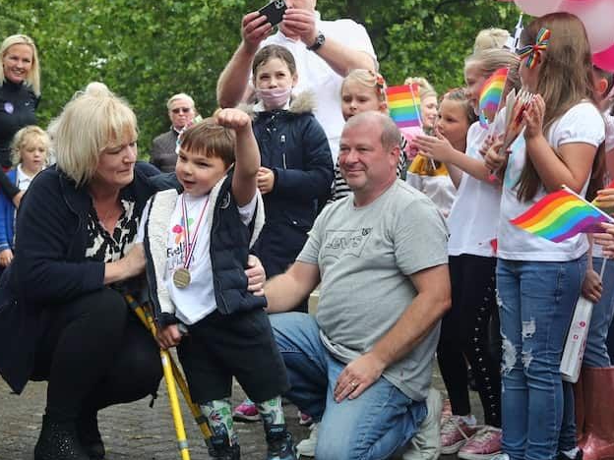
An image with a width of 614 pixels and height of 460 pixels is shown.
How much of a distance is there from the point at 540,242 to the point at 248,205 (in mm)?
1205

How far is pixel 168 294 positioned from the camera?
5035 millimetres

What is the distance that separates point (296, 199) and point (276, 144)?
29 cm

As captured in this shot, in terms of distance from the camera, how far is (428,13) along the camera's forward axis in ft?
73.6

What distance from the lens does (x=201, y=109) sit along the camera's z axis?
23587mm

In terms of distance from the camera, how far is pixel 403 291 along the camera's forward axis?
217 inches

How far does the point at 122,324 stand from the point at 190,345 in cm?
31

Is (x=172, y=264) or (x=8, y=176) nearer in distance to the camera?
(x=172, y=264)

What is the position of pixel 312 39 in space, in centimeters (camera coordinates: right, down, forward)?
(3, -97, 624)

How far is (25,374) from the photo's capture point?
16.8 ft

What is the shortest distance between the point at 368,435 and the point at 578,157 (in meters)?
1.47

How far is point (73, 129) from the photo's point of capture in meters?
5.11

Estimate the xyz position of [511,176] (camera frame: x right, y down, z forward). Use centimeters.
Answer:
(86, -22, 517)

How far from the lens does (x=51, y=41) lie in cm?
2599

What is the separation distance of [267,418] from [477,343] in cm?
118

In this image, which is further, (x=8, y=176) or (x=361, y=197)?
(x=8, y=176)

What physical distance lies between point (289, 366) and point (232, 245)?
3.00ft

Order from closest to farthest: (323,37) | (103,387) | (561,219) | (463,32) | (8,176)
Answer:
(561,219), (103,387), (323,37), (8,176), (463,32)

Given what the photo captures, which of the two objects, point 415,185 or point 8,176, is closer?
point 415,185

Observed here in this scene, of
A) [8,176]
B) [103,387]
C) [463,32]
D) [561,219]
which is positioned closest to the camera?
[561,219]

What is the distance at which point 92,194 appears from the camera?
5.28 metres

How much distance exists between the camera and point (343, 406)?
5.40m

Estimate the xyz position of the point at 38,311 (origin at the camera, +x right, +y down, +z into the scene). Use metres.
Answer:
(-1.15, 0.35, 5.16)
